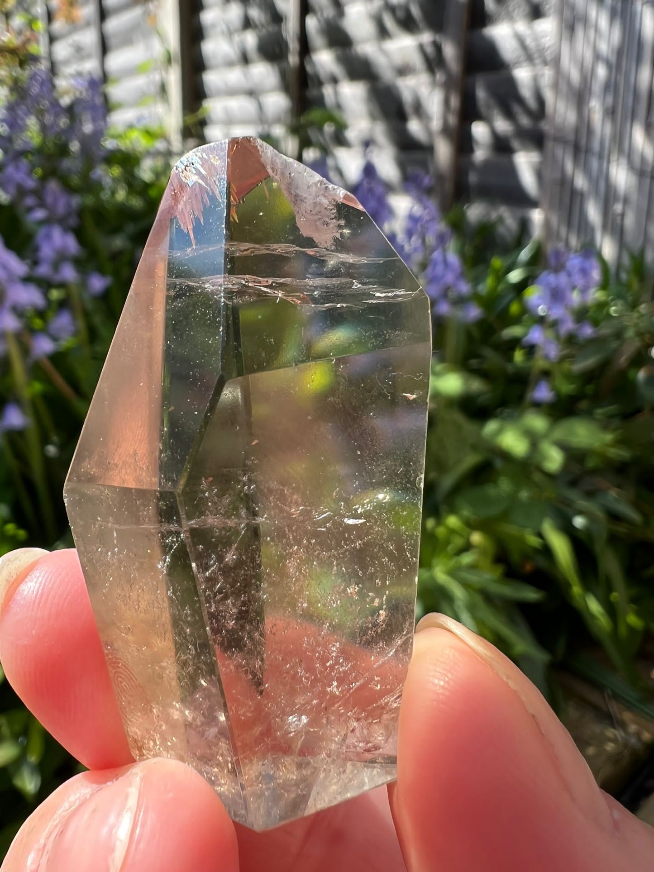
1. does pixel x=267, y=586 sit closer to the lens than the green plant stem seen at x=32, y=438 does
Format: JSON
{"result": true}
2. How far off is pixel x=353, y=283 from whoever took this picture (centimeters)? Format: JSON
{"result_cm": 23.2}
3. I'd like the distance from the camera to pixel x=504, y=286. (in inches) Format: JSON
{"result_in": 21.4}
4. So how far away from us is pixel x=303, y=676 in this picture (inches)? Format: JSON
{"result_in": 9.1}
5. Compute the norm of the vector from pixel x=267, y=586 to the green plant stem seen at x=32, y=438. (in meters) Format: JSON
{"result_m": 0.187}
